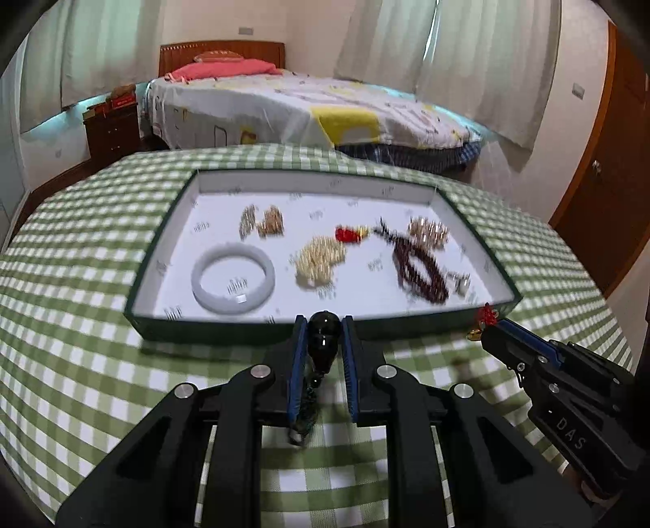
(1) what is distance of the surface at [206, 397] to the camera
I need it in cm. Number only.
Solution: 7.0
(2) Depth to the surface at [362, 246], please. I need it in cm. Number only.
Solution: 25.3
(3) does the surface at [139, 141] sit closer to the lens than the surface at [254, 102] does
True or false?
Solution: False.
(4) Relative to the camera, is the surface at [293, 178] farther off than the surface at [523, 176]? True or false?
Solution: False.
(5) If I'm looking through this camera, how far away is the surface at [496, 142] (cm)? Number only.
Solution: 122.2
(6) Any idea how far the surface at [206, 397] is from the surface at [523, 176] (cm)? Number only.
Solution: 184.3
